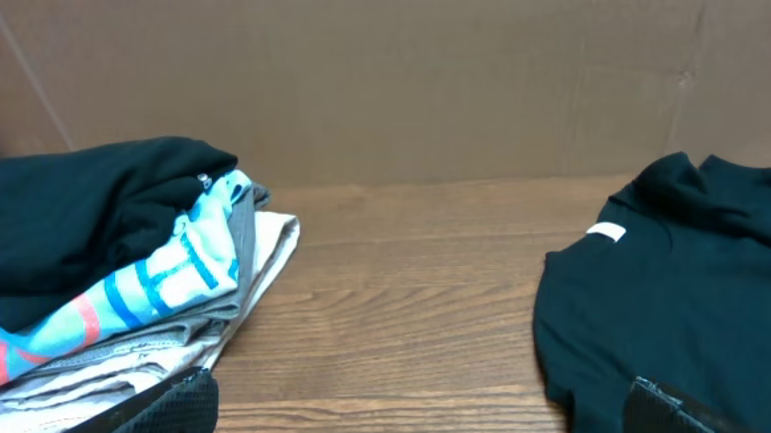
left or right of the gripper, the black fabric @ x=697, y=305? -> right
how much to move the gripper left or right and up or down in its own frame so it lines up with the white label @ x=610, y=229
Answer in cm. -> right 20.2 centimeters, down 12.4 centimeters
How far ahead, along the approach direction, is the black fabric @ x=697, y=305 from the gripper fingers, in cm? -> 23.3 centimeters
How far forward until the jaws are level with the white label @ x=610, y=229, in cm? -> 35.7 centimeters
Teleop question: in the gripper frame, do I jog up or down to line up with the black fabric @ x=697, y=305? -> down
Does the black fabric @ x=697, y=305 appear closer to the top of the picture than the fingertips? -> yes
